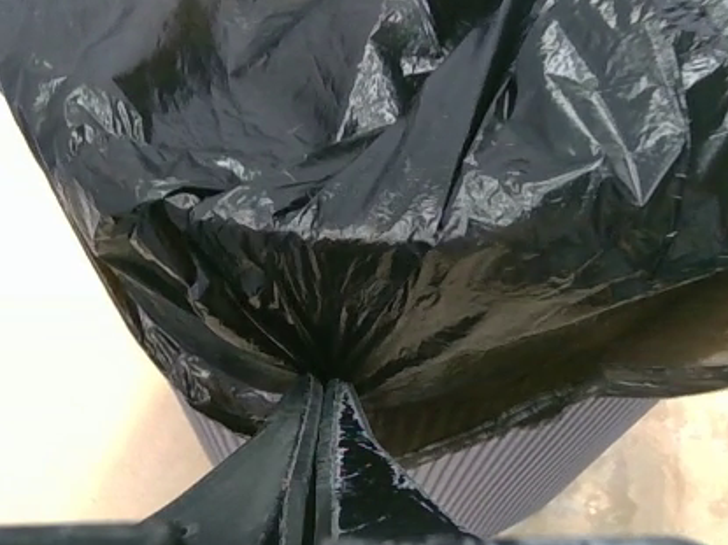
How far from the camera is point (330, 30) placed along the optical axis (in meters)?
0.145

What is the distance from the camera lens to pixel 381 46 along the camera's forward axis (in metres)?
0.141

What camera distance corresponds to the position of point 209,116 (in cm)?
14.0

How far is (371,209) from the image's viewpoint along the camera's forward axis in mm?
119

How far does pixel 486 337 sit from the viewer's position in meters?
0.133

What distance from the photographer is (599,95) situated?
12.0 cm

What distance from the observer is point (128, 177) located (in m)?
0.129

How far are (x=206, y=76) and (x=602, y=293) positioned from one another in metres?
0.092

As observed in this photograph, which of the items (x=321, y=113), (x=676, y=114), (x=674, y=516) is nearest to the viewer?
(x=676, y=114)

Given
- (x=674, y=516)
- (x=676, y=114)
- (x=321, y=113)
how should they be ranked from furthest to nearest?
1. (x=674, y=516)
2. (x=321, y=113)
3. (x=676, y=114)

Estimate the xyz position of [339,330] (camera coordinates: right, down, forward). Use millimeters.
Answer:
(-5, 11, 129)

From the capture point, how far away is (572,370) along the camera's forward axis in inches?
6.13

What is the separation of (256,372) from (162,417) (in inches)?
11.19

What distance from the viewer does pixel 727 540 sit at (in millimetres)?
375

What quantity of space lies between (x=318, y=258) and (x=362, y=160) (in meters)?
0.021

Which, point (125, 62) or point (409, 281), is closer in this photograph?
point (409, 281)

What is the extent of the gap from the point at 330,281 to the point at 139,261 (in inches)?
1.50

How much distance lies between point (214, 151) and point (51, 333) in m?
0.349

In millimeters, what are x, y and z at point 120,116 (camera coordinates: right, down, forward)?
(-49, -32, 139)

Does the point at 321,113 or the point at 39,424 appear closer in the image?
the point at 321,113

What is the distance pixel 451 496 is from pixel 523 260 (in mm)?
160

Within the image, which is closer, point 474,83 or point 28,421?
point 474,83

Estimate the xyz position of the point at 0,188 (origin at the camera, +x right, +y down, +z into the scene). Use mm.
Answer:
(-273, -63, 511)
